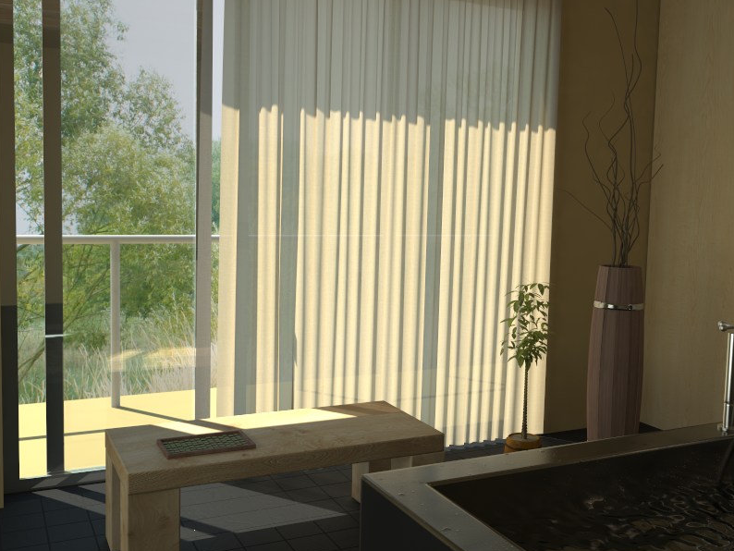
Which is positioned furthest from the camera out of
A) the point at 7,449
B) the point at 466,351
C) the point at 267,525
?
the point at 466,351

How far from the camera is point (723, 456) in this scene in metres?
1.82

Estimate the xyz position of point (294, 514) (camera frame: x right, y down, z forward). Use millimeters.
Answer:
(-285, 942, 3267)

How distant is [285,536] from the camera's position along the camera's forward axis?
3061 mm

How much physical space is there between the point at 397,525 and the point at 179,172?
2.53 metres

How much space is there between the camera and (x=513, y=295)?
164 inches

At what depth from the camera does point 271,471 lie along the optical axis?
2737 mm

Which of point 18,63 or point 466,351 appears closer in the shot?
point 18,63

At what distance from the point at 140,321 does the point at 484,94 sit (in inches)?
76.3

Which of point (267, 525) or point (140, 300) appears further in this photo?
point (140, 300)

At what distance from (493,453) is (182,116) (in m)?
2.17

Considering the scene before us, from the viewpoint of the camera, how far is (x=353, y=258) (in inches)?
148

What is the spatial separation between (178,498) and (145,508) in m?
0.10

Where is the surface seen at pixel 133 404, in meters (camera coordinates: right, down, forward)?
(-1.02, 0.56, 3.64)

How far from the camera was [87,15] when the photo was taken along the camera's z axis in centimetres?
340

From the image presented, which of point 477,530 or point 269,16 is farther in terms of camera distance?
point 269,16

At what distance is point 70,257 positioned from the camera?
347 cm

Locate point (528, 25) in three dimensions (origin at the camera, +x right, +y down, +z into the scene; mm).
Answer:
(805, -1248, 4041)

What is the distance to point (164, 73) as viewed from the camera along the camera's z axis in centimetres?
355

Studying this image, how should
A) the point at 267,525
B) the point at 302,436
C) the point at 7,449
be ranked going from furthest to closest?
the point at 7,449 > the point at 267,525 > the point at 302,436

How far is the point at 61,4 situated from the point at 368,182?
1.47 m

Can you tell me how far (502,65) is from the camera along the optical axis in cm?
401

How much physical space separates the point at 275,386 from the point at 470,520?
241 centimetres
